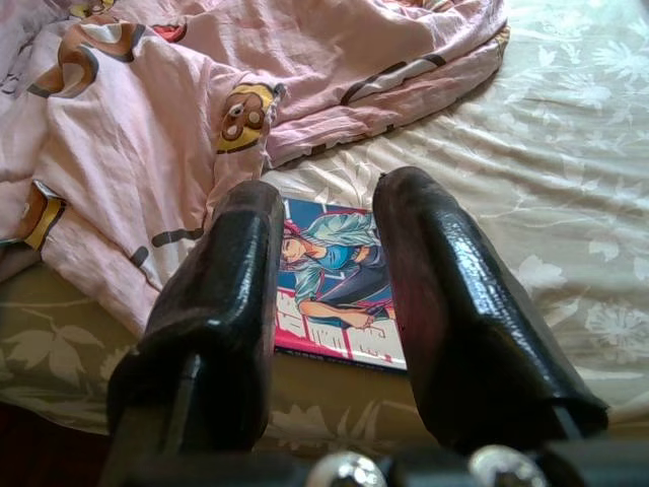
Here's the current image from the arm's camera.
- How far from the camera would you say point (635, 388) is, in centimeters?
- About 33.1cm
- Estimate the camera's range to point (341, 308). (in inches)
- About 13.7in
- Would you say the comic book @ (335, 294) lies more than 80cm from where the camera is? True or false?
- False
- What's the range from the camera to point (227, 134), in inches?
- About 14.7in
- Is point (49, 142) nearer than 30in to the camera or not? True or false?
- True
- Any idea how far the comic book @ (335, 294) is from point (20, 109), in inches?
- About 14.9in
